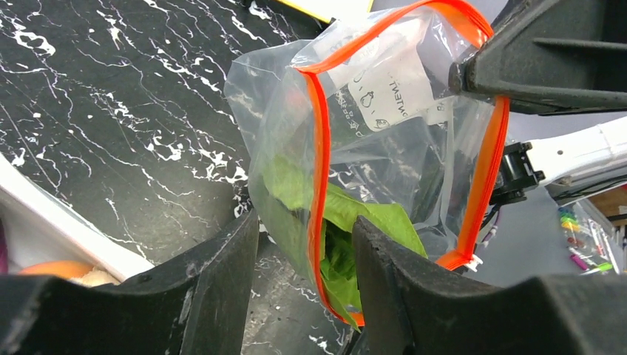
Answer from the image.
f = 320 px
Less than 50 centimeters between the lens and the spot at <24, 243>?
Yes.
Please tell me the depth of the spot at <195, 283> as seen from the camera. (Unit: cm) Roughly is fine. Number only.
7
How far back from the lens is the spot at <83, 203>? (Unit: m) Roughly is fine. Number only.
0.33
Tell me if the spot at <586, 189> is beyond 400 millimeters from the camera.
Yes.
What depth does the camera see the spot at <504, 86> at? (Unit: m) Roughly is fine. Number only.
0.13
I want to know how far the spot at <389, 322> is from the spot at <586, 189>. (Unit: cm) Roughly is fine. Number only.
87
